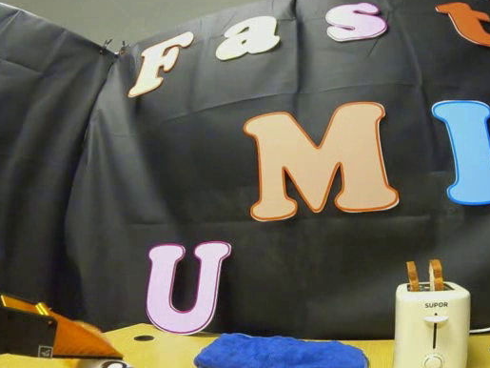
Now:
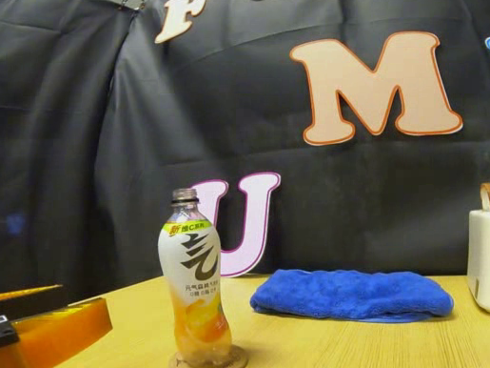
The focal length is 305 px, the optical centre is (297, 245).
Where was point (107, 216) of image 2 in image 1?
[76, 267]
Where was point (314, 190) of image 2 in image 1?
[260, 261]
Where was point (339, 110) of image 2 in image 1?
[284, 186]
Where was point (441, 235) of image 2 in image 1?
[377, 304]
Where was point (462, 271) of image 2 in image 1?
[392, 337]
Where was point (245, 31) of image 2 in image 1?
[207, 97]
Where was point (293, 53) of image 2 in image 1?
[247, 126]
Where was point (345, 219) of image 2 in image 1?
[287, 288]
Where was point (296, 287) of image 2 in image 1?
[235, 351]
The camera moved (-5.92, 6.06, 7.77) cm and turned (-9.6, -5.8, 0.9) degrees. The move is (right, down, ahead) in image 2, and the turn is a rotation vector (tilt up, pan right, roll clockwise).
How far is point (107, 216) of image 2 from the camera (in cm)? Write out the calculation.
In image 1: (76, 267)
Lens distortion: too large to triangulate
Depth by eye ≈ 97.2 cm
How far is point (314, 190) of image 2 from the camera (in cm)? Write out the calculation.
In image 1: (260, 261)
Lens distortion: too large to triangulate
Depth by eye ≈ 72.3 cm
